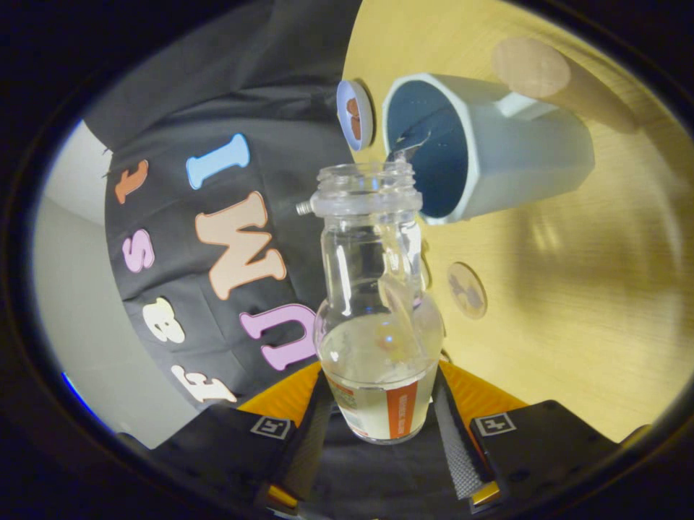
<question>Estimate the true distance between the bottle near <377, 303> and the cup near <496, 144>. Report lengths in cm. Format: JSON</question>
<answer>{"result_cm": 8.3}</answer>
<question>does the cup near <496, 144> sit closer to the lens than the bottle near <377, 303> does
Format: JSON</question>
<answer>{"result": true}</answer>
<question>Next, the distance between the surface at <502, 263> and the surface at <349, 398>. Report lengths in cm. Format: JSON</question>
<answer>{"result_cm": 21.5}</answer>
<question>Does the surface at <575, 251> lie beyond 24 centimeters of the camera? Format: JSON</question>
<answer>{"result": false}</answer>
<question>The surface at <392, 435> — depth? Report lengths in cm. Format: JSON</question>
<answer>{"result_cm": 10.9}</answer>
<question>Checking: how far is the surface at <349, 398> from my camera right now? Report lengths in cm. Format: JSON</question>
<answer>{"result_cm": 9.8}</answer>
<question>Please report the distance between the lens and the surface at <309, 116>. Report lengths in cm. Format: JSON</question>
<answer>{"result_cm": 71.7}</answer>
